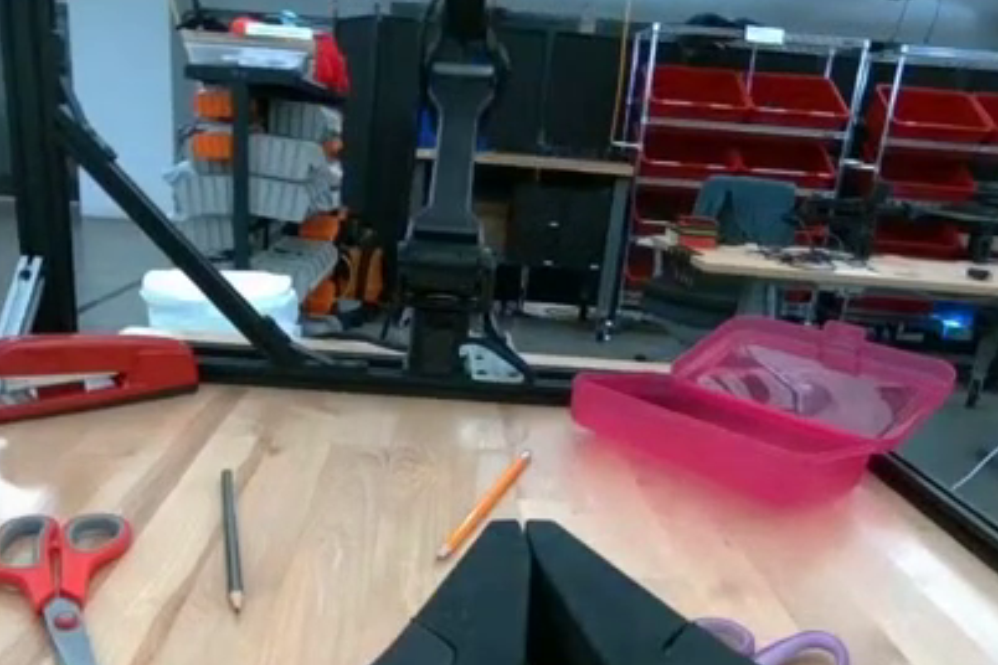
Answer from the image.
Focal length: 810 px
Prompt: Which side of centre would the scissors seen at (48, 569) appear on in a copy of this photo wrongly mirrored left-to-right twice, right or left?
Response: left

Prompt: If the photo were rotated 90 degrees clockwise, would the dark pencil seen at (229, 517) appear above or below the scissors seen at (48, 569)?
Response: below

